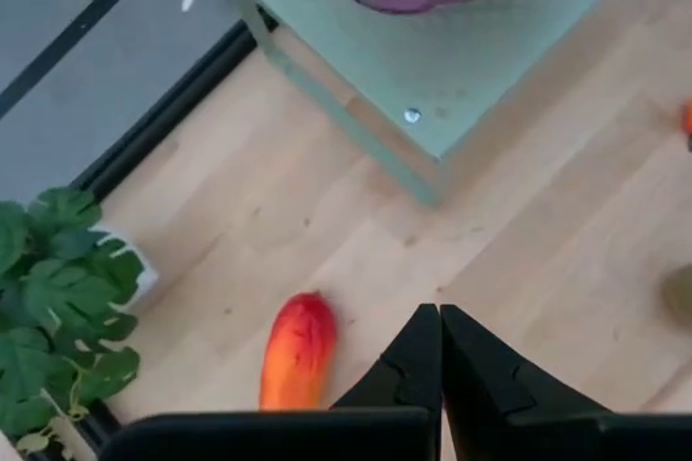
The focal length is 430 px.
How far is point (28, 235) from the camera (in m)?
0.300
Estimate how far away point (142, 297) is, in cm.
41.4
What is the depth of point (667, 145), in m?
0.385
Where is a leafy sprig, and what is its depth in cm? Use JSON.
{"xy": [39, 307], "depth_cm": 29.1}
